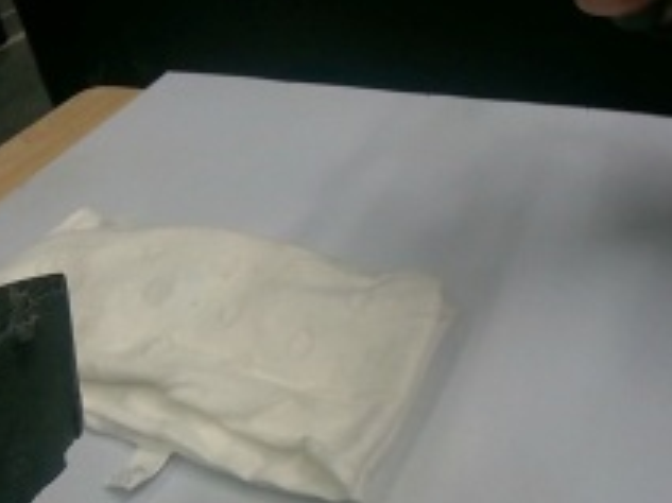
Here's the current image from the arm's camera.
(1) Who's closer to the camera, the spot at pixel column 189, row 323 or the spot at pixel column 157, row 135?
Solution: The spot at pixel column 189, row 323
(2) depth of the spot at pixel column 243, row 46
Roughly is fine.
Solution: Roughly 47 inches
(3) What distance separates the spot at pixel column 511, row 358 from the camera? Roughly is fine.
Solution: Roughly 13 inches
